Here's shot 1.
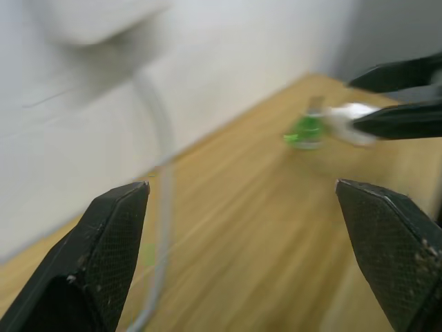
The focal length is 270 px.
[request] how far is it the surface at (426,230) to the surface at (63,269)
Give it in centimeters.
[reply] 8.3
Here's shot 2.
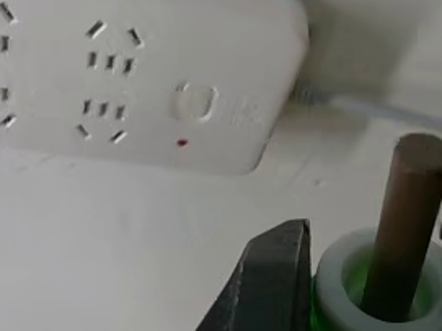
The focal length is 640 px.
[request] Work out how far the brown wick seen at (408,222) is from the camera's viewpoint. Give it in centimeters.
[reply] 7.5
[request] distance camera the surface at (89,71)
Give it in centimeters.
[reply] 24.5
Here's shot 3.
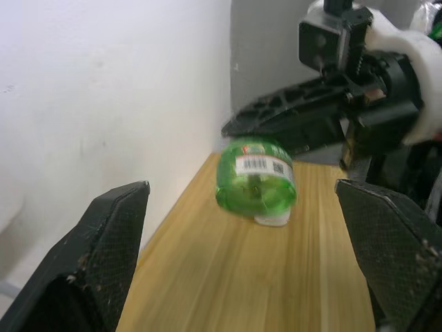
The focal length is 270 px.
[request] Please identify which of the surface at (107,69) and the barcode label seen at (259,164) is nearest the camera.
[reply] barcode label seen at (259,164)
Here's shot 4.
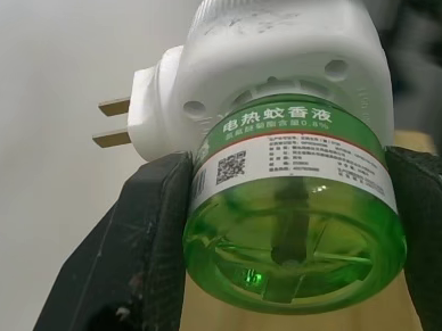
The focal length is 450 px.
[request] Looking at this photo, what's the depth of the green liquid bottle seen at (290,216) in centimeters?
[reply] 7.5
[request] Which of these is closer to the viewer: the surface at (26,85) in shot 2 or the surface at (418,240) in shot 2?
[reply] surface at (418,240) in shot 2
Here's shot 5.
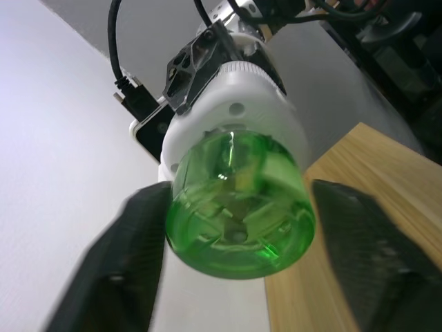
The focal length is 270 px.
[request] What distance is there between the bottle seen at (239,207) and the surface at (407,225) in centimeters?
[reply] 35.7
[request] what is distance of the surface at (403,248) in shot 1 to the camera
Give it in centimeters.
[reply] 6.6
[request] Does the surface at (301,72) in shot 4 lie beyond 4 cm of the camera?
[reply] Yes
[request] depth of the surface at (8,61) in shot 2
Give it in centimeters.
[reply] 24.3
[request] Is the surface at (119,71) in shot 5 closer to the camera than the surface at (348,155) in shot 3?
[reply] No
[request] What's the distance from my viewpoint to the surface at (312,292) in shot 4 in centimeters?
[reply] 9.1
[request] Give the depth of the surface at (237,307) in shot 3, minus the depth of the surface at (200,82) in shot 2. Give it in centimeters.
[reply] 7.7
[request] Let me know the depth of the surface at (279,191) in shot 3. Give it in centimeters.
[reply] 12.3
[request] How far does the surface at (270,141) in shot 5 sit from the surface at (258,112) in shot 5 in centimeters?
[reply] 1.4
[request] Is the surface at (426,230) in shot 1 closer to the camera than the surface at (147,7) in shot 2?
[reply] Yes
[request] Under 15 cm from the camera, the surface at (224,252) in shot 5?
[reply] Yes
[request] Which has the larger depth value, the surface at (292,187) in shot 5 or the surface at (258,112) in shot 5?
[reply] surface at (258,112) in shot 5
